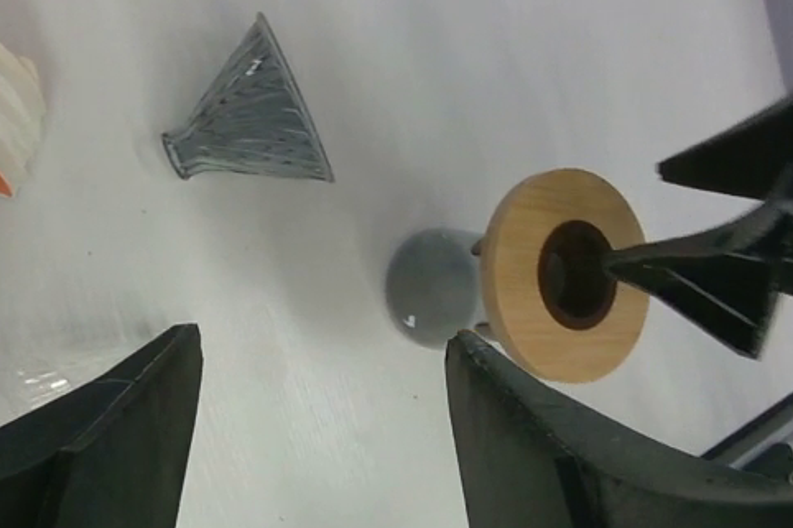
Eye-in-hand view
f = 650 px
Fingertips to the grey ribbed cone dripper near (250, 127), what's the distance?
9.7 in
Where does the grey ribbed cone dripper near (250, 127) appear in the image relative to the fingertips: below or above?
above
